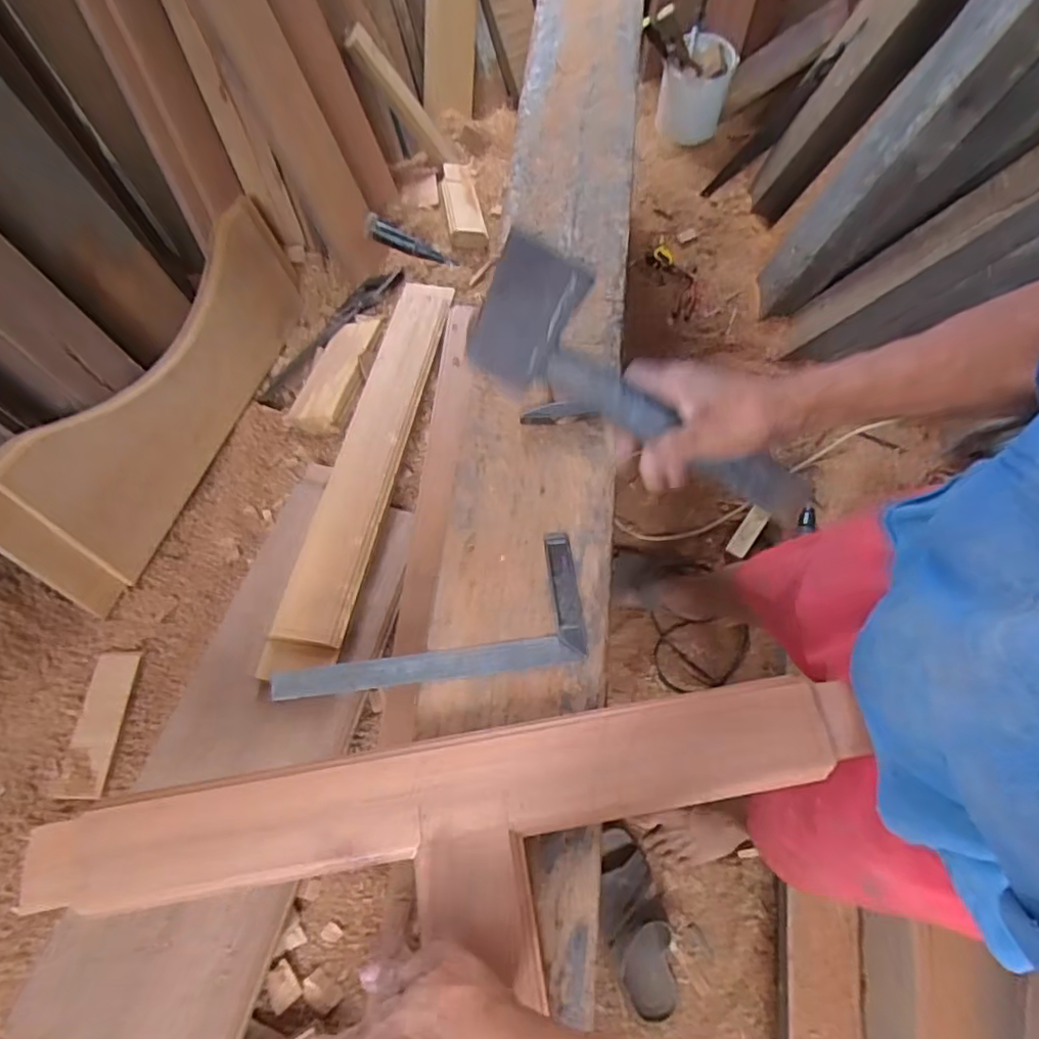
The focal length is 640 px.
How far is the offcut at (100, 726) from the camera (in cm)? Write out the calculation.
Endpoints: (117, 651), (71, 800)
Real span: about 17.1 cm
Span in the image = sqrt((117 - 71)^2 + (800 - 651)^2) = 156 px
Depth = focal length * real span / span in the image = 640 * 17.1 / 156 = 70.2 cm
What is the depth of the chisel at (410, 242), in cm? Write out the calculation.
Endpoints: (367, 217), (456, 266)
Real span: about 18.6 cm
Span in the image = sqrt((456 - 367)^2 + (266 - 217)^2) = 102 px
Depth = focal length * real span / span in the image = 640 * 18.6 / 102 = 116.7 cm
